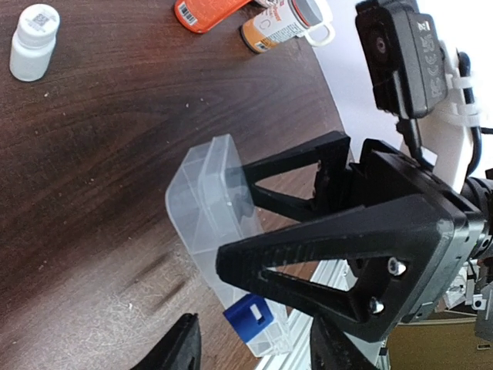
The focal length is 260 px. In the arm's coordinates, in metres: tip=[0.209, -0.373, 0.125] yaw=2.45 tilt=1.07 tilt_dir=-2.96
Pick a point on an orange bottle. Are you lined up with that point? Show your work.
Orange bottle: pixel (199, 15)
Where the gripper would land if lowered vertically: (234, 323)
Gap right in the picture: about 0.000 m
Gap up in the picture: about 0.268 m
Picture right, in the arm's axes = (cos(yaw), sin(yaw)) = (cos(2.45), sin(2.45)) = (-0.770, 0.638)
Picture up, in the arm's axes = (-sin(yaw), cos(yaw)) = (-0.638, -0.770)
Move = gap right * picture right + gap up * picture up = 0.000 * (-0.770, 0.638) + 0.268 * (-0.638, -0.770) = (-0.171, -0.206) m
New position = tip + move = (0.209, -0.373) + (-0.171, -0.206) = (0.038, -0.579) m
Distance to move = sqrt((-0.171)^2 + (-0.206)^2) = 0.268 m
Lined up (within 0.02 m)? 0.268 >= 0.02, so no
